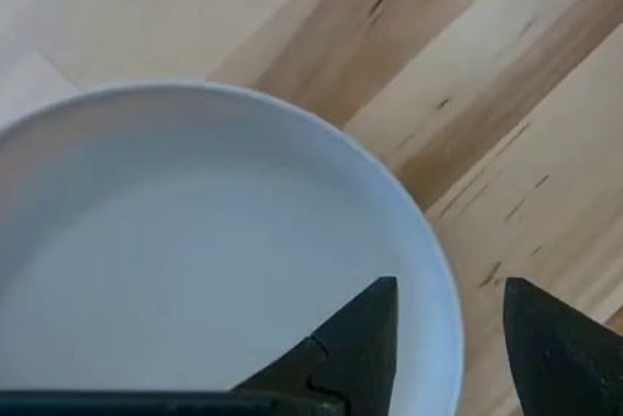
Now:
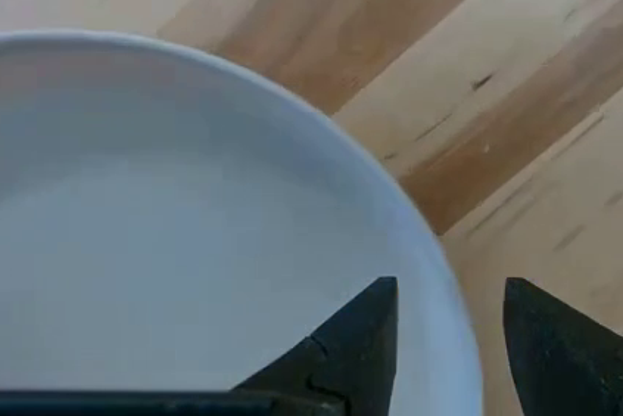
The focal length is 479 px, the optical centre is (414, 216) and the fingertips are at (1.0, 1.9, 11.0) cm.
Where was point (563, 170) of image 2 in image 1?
[504, 163]
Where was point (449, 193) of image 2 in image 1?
[423, 186]
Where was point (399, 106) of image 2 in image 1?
[386, 123]
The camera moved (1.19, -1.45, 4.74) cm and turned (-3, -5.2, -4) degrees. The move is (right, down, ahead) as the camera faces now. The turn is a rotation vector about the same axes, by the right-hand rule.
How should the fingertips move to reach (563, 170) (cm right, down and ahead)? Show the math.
In image 1: (504, 163)
Lens distortion: small
With the camera's turn undone = (504, 163) rotated by (3, 5.2, 4) degrees = (555, 144)
Shift in y = 144 − 170 = -26 px
Pixels from centre = 144 − 216 = -72 px
Depth = (focal length × move down − pixels from centre × move ahead) ÷ shift = (479 × (-1.45) − (-72) × 4.74) ÷ (-26) = (-694.55 − (-341.28)) ÷ (-26) = -353.27 ÷ (-26) = 13.6 cm
Right of the camera = (x − centre x) × depth ÷ focal length = (563 − 414) × 13.6 ÷ 479 = 4.2 cm
Down from the camera = (y − centre y) × depth ÷ focal length = (170 − 216) × 13.6 ÷ 479 = -1.3 cm
From the fingertips = (right, down, depth) − fingertips = (4.2, -1.3, 13.6) − (1.0, 1.9, 11.0) = (3.2, -3.2, 2.6) cm
Between the fingers? no
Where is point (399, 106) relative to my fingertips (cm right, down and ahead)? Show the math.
In image 1: (386, 123)
Lens distortion: small
With the camera's turn undone = (386, 123) rotated by (3, 5.2, 4) degrees = (437, 97)
Shift in x = 437 − 399 = 38 px
Pixels from centre = 437 − 414 = 23 px
Depth = (focal length × move right − pixels from centre × move ahead) ÷ shift = (479 × 1.19 − 23 × 4.74) ÷ 38 = (570.01 − 109.02) ÷ 38 = 460.99 ÷ 38 = 12.1 cm
Right of the camera = (x − centre x) × depth ÷ focal length = (399 − 414) × 12.1 ÷ 479 = -0.4 cm
Down from the camera = (y − centre y) × depth ÷ focal length = (106 − 216) × 12.1 ÷ 479 = -2.8 cm
From the fingertips = (right, down, depth) − fingertips = (-0.4, -2.8, 12.1) − (1.0, 1.9, 11.0) = (-1.4, -4.7, 1.1) cm
Between the fingers? no
